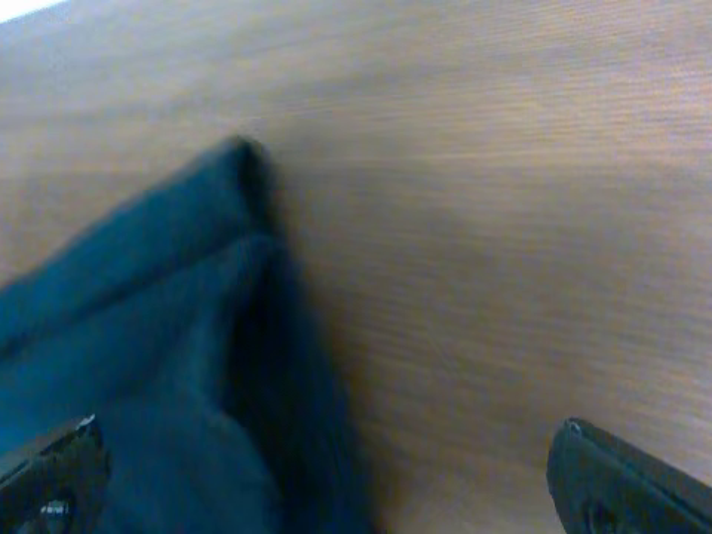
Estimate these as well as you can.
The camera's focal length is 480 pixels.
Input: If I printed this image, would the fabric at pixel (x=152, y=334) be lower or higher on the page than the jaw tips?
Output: Higher.
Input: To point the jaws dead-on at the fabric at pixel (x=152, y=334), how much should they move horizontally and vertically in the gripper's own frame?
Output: Left 77 mm, down 43 mm.
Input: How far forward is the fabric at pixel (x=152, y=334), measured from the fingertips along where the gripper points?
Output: 106 mm.
